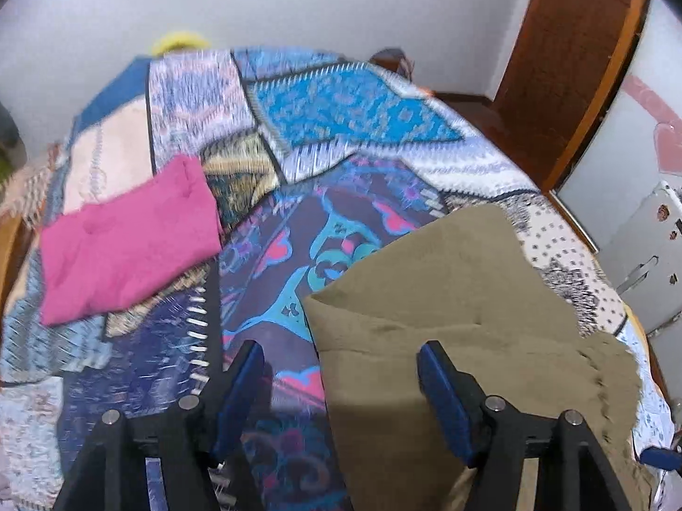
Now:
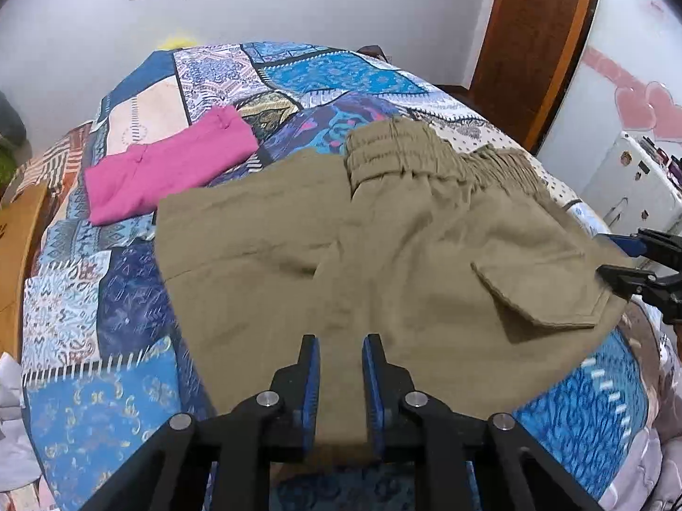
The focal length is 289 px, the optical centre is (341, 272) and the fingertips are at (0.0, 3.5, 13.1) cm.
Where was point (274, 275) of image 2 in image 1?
out of view
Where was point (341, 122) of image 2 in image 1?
[330, 247]
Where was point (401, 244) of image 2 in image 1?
out of view
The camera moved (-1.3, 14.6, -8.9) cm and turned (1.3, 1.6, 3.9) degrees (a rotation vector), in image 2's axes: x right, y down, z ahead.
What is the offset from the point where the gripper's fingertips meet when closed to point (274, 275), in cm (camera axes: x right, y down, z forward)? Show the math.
Same point in image 1: out of view, so can't triangulate
Depth by eye ≈ 14.3 cm
Right of the camera = (x − centre x) × depth / focal length = (274 − 341) × 14.3 / 289 = -3.3 cm
Down from the camera = (y − centre y) × depth / focal length = (275 − 272) × 14.3 / 289 = 0.1 cm
From the fingertips = (right, down, depth) − fingertips = (-3.3, 0.1, 14.3) − (0.0, 3.5, 13.1) = (-3.3, -3.4, 1.2) cm
Would the fingertips close on that exact spot? no
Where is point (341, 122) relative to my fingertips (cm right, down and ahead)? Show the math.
Same point in image 1: (330, 247)
Lens distortion: too large to triangulate
Depth by eye ≈ 27.4 cm
Right of the camera ≈ 0.0 cm
Down from the camera ≈ -15.6 cm
From the fingertips = (right, down, depth) − fingertips = (0.0, -15.6, 27.4) − (0.0, 3.5, 13.1) = (0.0, -19.1, 14.3) cm
Would the fingertips close on that exact spot? no
